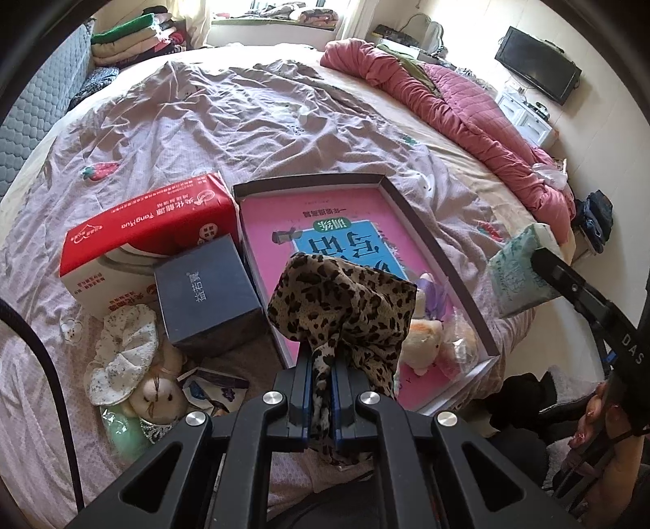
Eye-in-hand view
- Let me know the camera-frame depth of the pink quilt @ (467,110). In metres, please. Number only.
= 0.605
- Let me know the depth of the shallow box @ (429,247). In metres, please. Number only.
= 0.306
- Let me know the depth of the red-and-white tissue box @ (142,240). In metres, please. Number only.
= 0.158
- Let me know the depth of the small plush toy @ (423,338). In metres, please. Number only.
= 0.205
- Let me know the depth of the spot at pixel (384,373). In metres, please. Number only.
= 0.114
